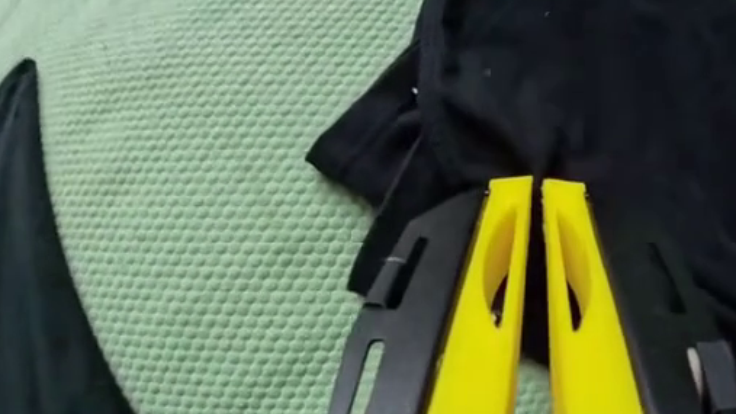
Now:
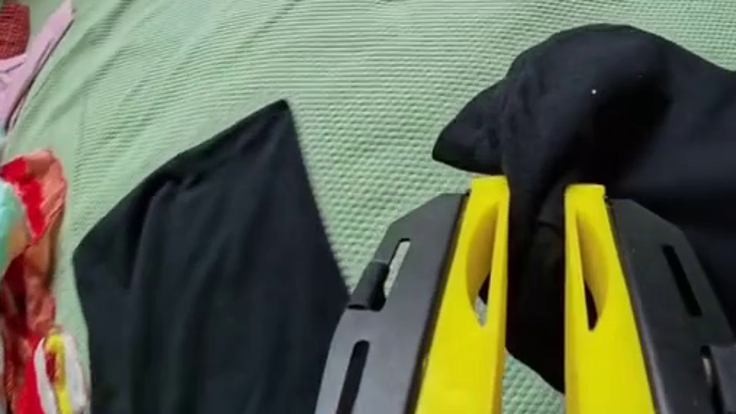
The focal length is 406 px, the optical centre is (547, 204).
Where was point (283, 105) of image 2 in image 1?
[27, 65]
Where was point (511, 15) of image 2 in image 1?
out of view
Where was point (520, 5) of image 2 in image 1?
out of view
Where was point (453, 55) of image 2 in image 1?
out of view
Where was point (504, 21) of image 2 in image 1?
out of view
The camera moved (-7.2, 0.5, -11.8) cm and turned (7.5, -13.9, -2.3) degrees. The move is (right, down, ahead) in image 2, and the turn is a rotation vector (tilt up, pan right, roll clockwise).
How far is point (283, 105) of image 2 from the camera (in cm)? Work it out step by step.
Same point in image 1: (27, 65)
Lens distortion: too large to triangulate
Depth ≈ 34.0 cm
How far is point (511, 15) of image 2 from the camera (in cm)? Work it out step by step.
Same point in image 1: out of view, so can't triangulate
Depth ≈ 41.6 cm
